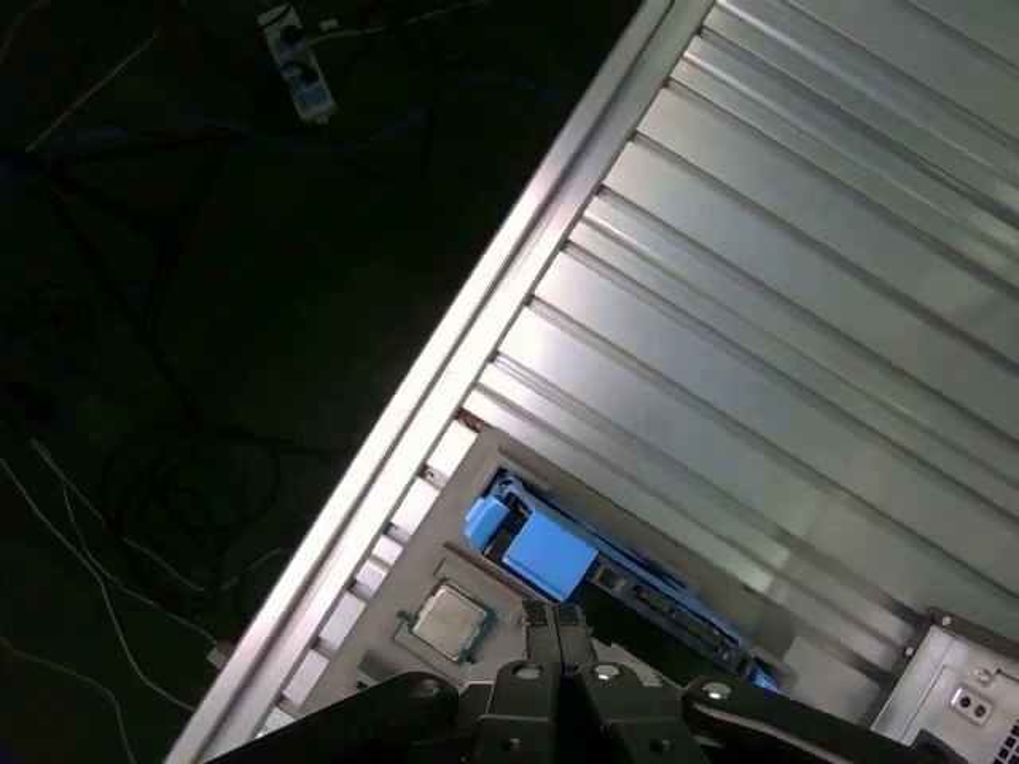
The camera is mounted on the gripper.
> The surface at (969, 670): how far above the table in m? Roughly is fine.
roughly 0.03 m
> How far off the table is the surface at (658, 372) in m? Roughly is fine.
roughly 0.00 m
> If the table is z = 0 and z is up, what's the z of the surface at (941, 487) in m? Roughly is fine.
roughly 0.00 m
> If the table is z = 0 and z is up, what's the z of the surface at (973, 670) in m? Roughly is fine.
roughly 0.03 m
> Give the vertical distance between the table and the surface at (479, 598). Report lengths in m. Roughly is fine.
roughly 0.02 m
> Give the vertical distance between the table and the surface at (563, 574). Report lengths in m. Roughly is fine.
roughly 0.16 m
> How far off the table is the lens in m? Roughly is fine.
roughly 0.37 m
